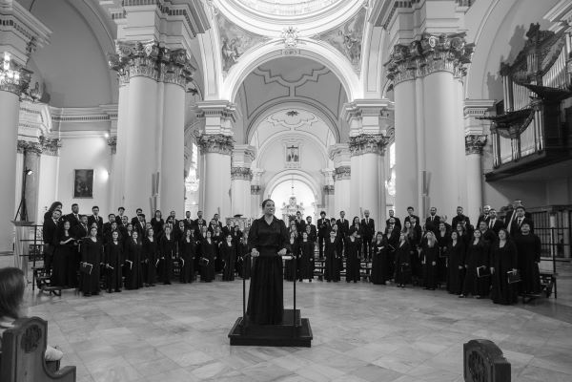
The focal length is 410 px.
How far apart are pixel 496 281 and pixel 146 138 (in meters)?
7.80

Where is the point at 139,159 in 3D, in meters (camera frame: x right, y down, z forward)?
(-3.37, -0.71, 9.45)

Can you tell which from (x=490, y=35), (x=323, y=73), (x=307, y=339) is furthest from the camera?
(x=323, y=73)

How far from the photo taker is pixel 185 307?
6.39m

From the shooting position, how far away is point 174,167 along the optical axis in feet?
34.1

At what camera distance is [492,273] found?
6.96 metres

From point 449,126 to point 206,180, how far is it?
11886mm

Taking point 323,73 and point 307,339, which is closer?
point 307,339

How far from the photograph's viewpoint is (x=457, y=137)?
9.09m

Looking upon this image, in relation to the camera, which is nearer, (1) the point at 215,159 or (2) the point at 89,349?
(2) the point at 89,349

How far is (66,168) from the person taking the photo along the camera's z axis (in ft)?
52.0

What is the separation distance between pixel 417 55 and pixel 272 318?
7.28 metres

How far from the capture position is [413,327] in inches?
202

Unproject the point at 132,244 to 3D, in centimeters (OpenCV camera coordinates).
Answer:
(-318, 112, 852)

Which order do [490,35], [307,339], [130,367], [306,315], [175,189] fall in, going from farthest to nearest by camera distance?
1. [490,35]
2. [175,189]
3. [306,315]
4. [307,339]
5. [130,367]

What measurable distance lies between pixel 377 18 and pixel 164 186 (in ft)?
23.2

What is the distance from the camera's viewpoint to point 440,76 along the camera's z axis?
9.09 m

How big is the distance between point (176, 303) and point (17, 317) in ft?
16.2

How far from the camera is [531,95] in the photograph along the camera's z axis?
43.9 feet

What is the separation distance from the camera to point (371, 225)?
12.8m

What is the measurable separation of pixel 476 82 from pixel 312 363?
47.5 ft

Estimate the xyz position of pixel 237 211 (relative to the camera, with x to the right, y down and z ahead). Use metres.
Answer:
(-2.88, 1.23, 24.56)

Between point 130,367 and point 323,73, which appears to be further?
point 323,73
